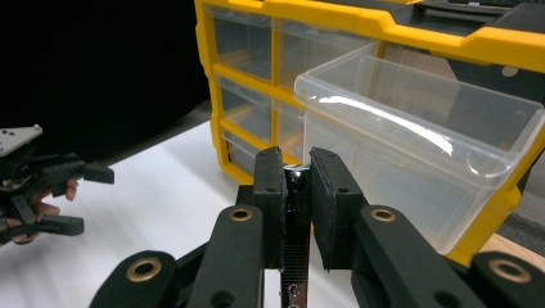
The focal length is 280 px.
Measured from the camera, the spot at <77, 84> is 44.4 inches away.
Along the camera's viewing axis, the spot at <351, 209> is 2.9 inches out.
The distance between the lens and the spot at <354, 161> is 7.3 inches.
In this photo, of the spot at <134, 76> and the small screw seen at <294, 179>, the one closer to the camera is the small screw seen at <294, 179>.
The camera's distance to the spot at <57, 227> comes out to 11.9 inches.
From the lens, the spot at <109, 67> is about 46.6 inches away.
The camera depth at the spot at <377, 13> is 8.7 inches.
